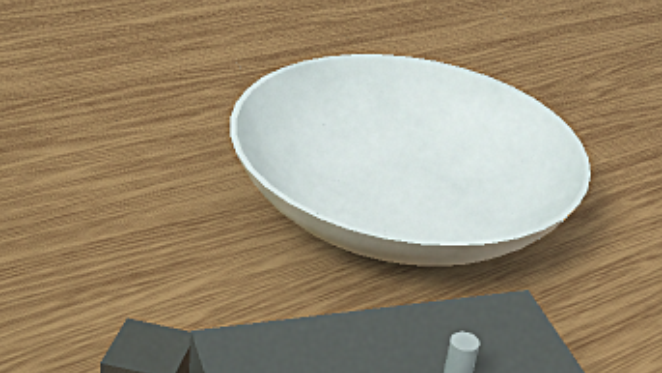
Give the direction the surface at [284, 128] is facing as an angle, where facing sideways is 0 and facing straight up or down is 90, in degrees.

47 degrees.

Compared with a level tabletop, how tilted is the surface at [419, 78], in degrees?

61 degrees.

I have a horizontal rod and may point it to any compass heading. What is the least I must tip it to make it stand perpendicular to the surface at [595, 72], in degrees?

90 degrees.

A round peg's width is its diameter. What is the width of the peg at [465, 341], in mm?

10 millimetres.

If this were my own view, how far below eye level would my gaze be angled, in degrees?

33 degrees.

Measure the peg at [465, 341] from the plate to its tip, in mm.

17 millimetres.

